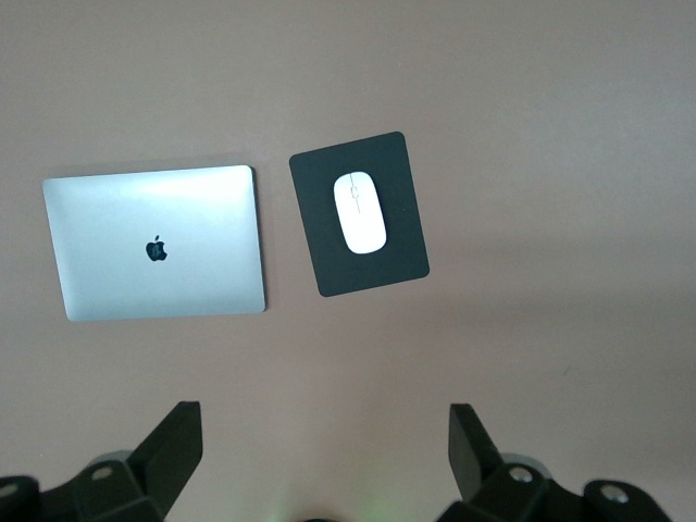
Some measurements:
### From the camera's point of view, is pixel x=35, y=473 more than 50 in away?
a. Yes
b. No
b

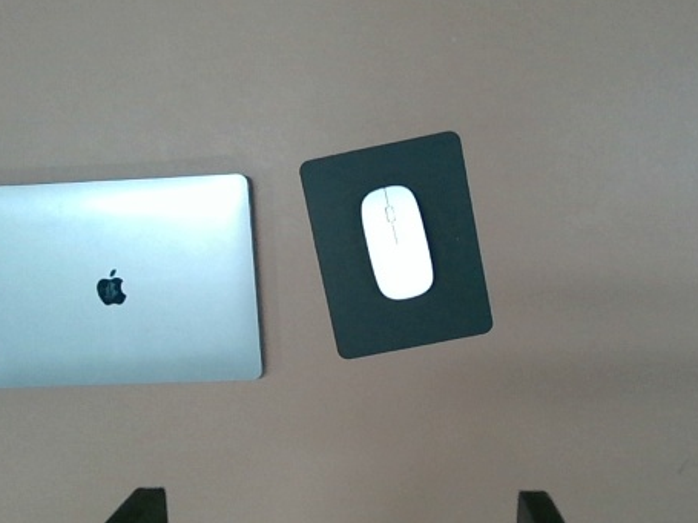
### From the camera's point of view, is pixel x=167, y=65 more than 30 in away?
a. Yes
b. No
b

